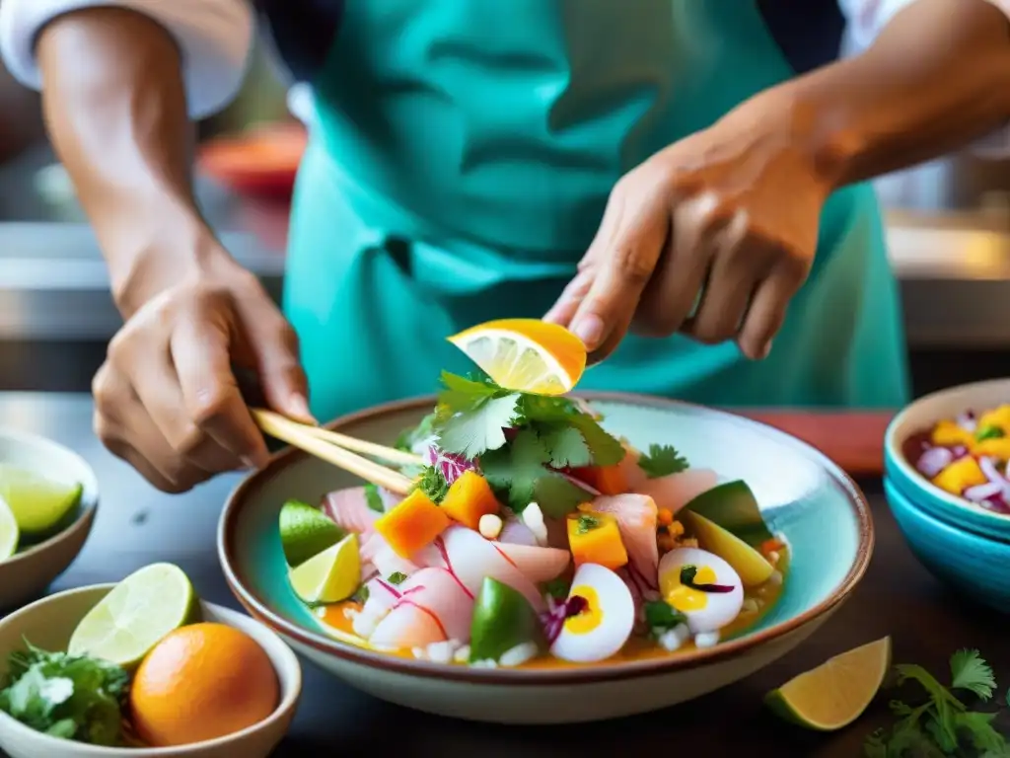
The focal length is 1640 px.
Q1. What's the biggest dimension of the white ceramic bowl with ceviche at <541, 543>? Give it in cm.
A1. Estimated 30.1 centimetres.

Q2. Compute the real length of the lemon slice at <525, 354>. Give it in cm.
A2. around 6.7 centimetres

